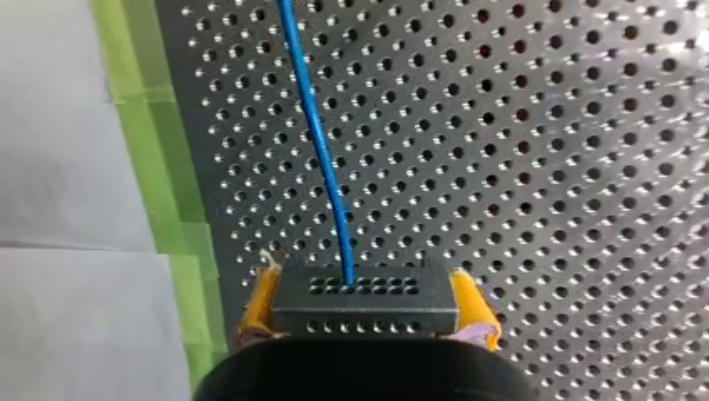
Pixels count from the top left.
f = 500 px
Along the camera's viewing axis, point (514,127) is 31.5 cm out.
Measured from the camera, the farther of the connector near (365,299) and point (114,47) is point (114,47).
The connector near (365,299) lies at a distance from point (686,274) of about 28.8 cm.
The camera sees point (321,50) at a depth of 32.7 cm.
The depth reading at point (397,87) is 32.4 cm.
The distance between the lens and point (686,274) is 31.9 cm.
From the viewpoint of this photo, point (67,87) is 38.1 cm away.
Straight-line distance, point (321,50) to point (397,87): 5.5 cm.
